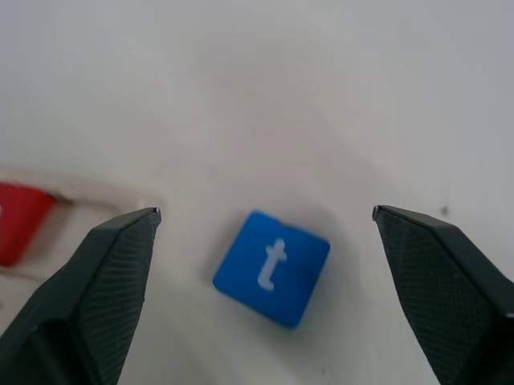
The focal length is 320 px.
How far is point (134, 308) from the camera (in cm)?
8.0
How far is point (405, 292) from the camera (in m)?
0.08
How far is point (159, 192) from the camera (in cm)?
14.5
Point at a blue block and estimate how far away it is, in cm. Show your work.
Position in the image: (271, 266)
Endpoints: (231, 246), (313, 287)
Size in pixels = sqrt((313 - 231)^2 + (287 - 246)^2) = 92 px
Physical size ≈ 3.3 cm
Depth = focal length * physical size / size in pixels = 320 * 3.3 / 92 = 11.5 cm
